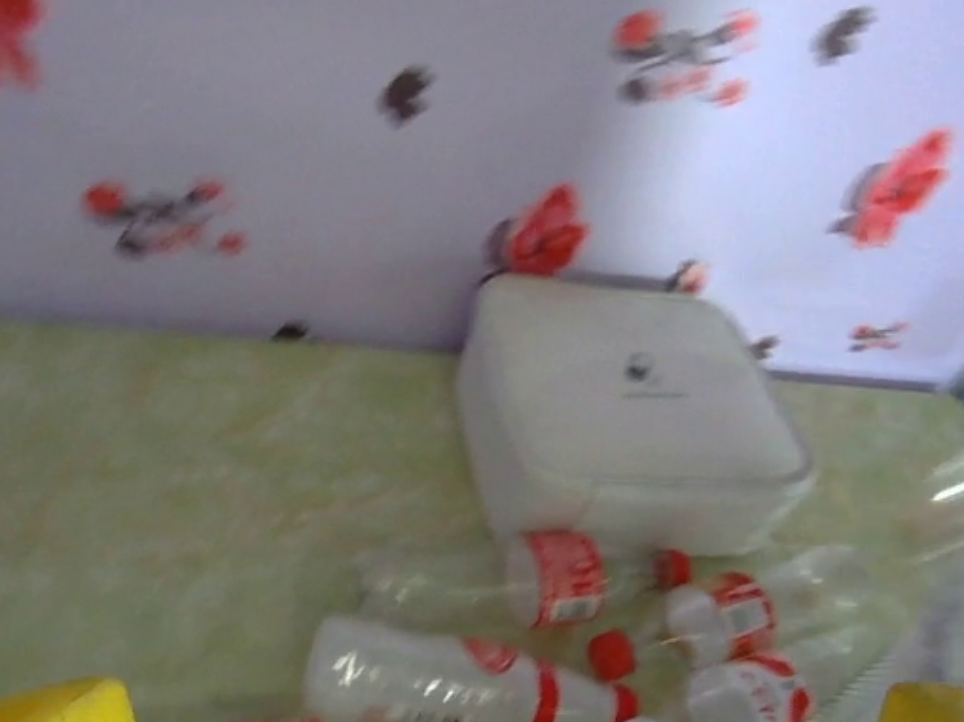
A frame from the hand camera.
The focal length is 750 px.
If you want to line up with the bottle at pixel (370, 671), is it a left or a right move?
Left
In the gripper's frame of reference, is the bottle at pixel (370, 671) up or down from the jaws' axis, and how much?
Down by 23.9 cm
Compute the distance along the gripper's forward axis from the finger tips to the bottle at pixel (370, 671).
22.5 cm
